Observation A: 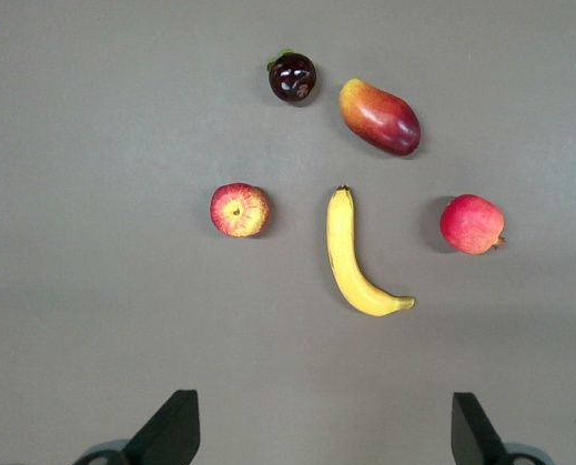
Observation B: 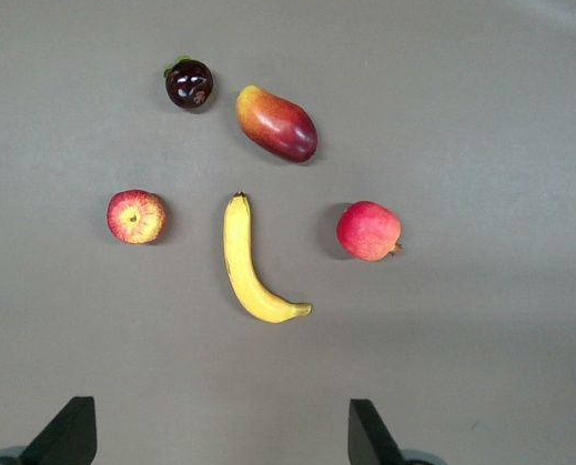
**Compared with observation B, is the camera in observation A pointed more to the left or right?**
left

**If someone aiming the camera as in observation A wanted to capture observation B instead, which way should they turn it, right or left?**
right

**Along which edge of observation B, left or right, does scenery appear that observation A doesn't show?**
right

